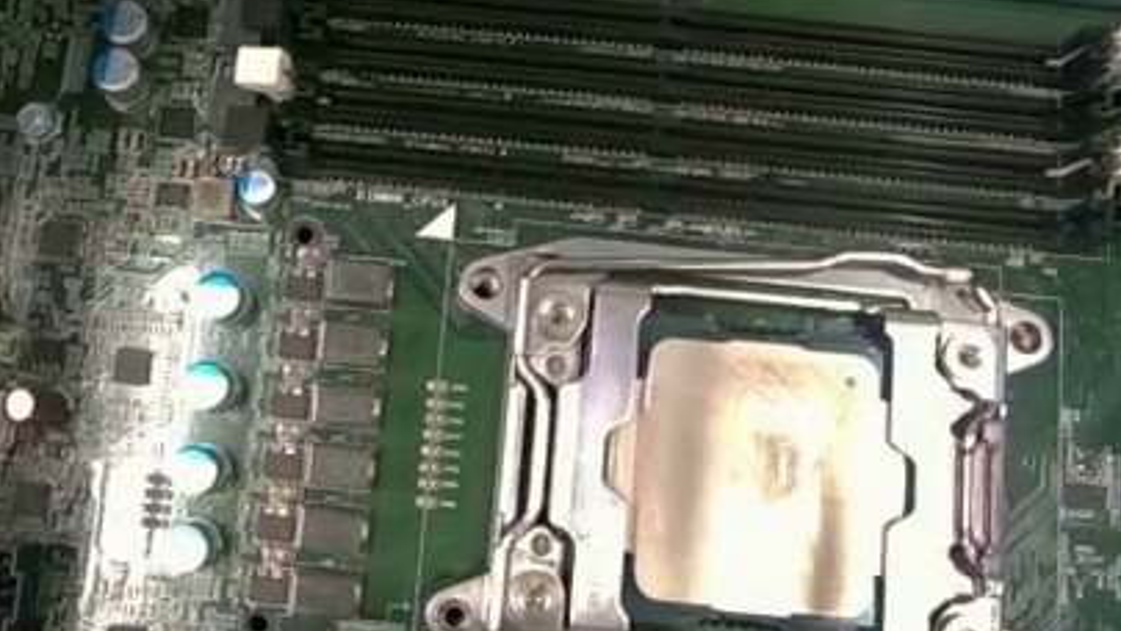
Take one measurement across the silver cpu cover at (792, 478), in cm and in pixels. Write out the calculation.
Real size: about 8.2 cm
Endpoints: (502, 466), (1000, 487)
Size in the image = sqrt((1000 - 502)^2 + (487 - 466)^2) = 498 px
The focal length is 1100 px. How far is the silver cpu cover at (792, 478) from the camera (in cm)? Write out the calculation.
Distance from the camera = focal length * real size / size in the image = 1100 * 8.2 / 498 = 18.1 cm
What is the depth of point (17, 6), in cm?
19.9
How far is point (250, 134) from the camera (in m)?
0.17
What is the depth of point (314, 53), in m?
0.19
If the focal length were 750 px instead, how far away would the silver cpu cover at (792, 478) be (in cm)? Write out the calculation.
Distance from the camera = focal length * real size / size in the image = 750 * 8.2 / 498 = 12.3 cm
